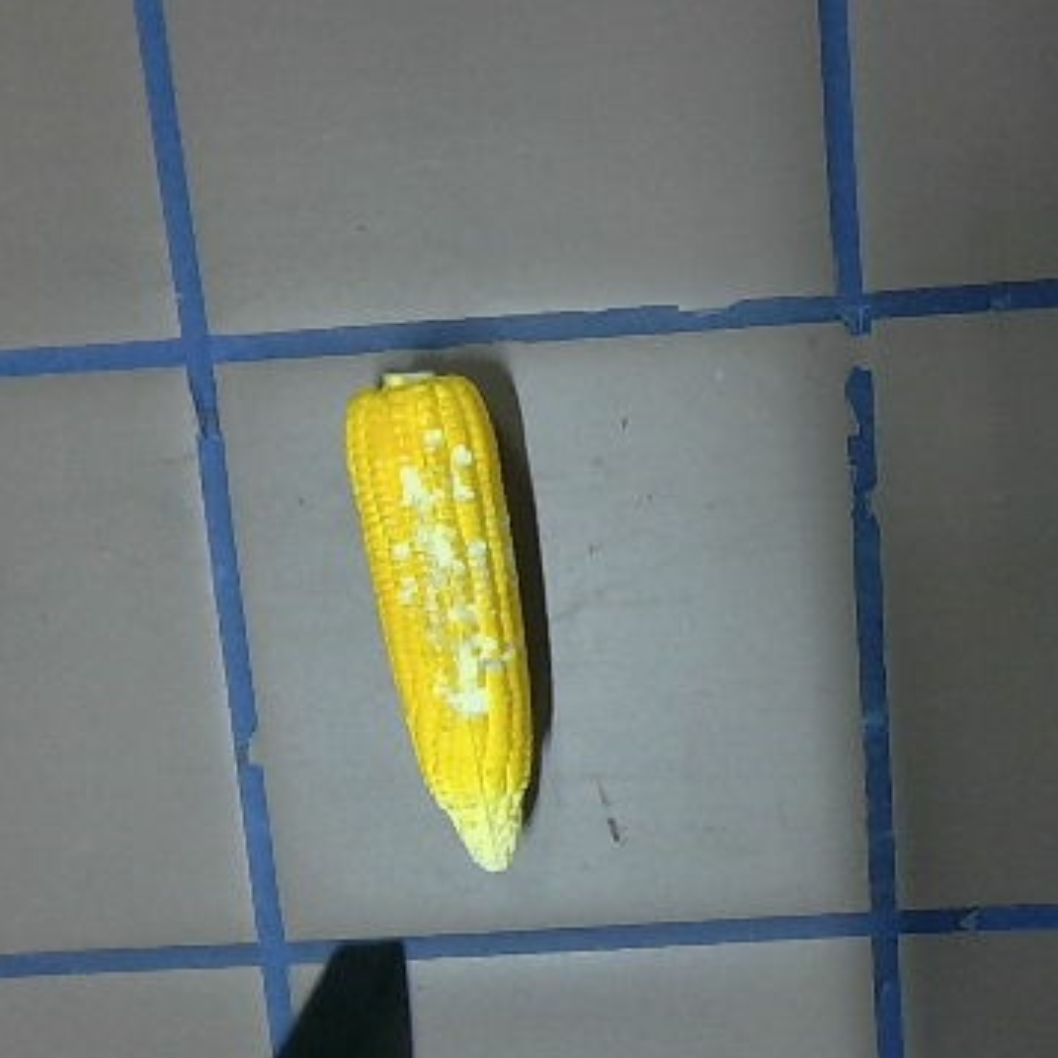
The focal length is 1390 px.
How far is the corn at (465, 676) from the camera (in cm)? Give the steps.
Actual span: about 18.2 cm
Edge pixels: (405, 373), (504, 867)
Span in the image = sqrt((504 - 405)^2 + (867 - 373)^2) = 504 px
Depth = focal length * actual span / span in the image = 1390 * 18.2 / 504 = 50.2 cm
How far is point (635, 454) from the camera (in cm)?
50.2
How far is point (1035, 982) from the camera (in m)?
0.540
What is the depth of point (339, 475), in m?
0.507
